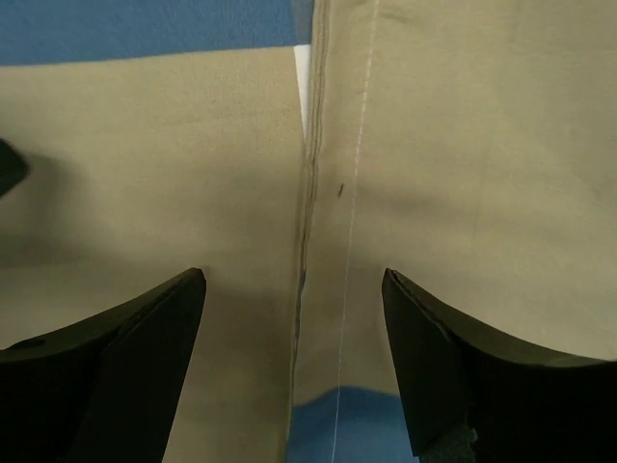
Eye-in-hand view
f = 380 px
is the surface at <479, 436> more distant from the lens than the surface at <175, 318> no
Determine the distance from the surface at <411, 111> to the surface at <434, 337>. about 9.1 cm
Does the surface at <434, 337> lie farther from the camera than the surface at <411, 111>? no
If I'm looking through this camera, how far away is the surface at <320, 51>? about 14.0 cm
At what distance from the camera does the surface at <315, 194> appear? about 15.2 cm
